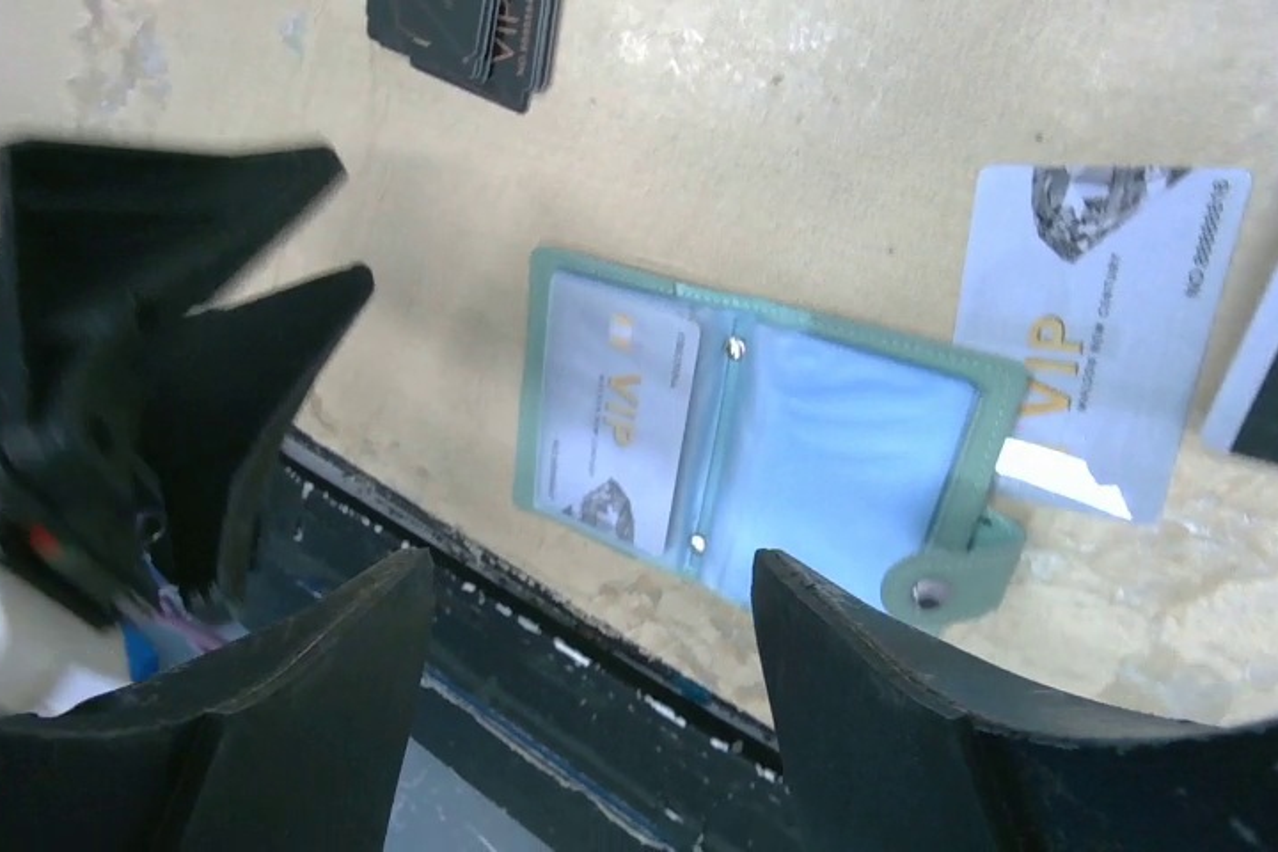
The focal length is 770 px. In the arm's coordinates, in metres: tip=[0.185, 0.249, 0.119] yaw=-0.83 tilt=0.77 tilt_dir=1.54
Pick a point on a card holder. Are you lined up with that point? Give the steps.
Card holder: pixel (817, 451)
Where the gripper would land if lowered vertically: (790, 438)
Error right in the image ≈ 0.009 m
Error up in the image ≈ -0.002 m
Image right, in the arm's axes = (cos(yaw), sin(yaw)) = (cos(-0.83), sin(-0.83)) = (0.675, -0.738)
Image up, in the arm's axes = (-sin(yaw), cos(yaw)) = (0.738, 0.675)
Move = error right * image right + error up * image up = 0.009 * (0.675, -0.738) + (-0.002) * (0.738, 0.675) = (0.005, -0.008) m
Target = tip + move = (0.185, 0.249) + (0.005, -0.008) = (0.190, 0.241) m
Distance to move = sqrt(0.005^2 + (-0.008)^2) = 0.009 m
Lined up (within 0.02 m)? 0.009 < 0.02, so yes
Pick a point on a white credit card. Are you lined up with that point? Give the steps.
White credit card: pixel (1099, 252)
Where the gripper would land if lowered vertically: (790, 438)
Error right in the image ≈ 0.070 m
Error up in the image ≈ 0.057 m
Image right, in the arm's axes = (cos(yaw), sin(yaw)) = (cos(-0.83), sin(-0.83)) = (0.675, -0.738)
Image up, in the arm's axes = (-sin(yaw), cos(yaw)) = (0.738, 0.675)
Move = error right * image right + error up * image up = 0.070 * (0.675, -0.738) + 0.057 * (0.738, 0.675) = (0.089, -0.013) m
Target = tip + move = (0.185, 0.249) + (0.089, -0.013) = (0.274, 0.236) m
Distance to move = sqrt(0.089^2 + (-0.013)^2) = 0.090 m
Lined up (within 0.02 m)? 0.090 >= 0.02, so no
